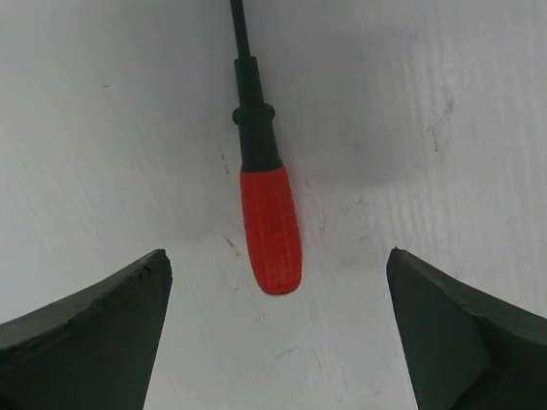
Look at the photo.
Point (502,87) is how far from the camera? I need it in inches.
6.0

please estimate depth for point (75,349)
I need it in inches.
3.2

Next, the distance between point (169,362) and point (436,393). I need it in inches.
6.7

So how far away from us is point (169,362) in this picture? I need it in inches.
9.2

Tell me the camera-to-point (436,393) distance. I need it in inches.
3.9

